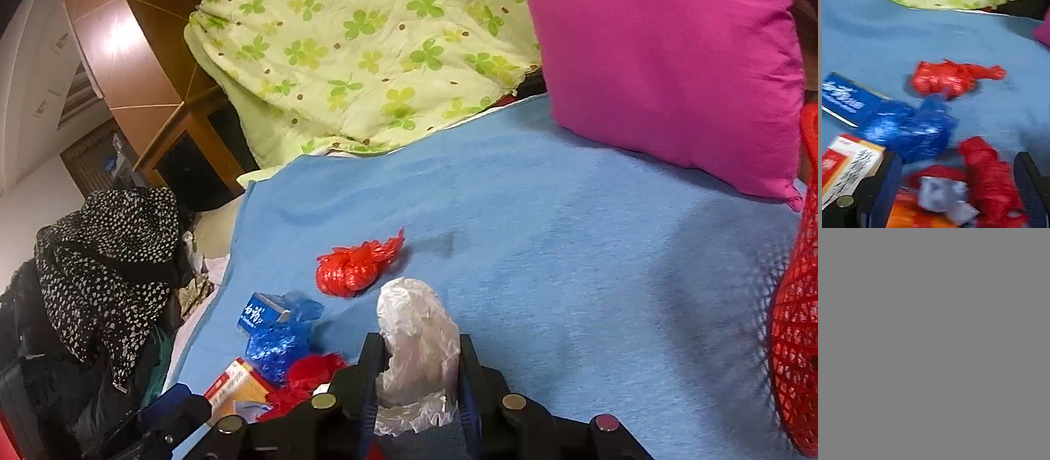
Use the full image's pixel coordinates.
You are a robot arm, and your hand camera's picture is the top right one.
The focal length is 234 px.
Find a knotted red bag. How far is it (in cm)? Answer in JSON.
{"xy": [953, 77], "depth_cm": 30.5}
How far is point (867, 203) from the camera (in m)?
0.07
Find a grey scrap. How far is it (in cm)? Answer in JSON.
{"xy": [941, 193], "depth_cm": 16.9}
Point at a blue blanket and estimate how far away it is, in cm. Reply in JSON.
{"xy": [1031, 110], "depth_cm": 33.6}
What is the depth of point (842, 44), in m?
0.41
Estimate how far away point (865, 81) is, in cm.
33.3
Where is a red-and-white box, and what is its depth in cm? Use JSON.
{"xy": [839, 174], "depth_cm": 16.4}
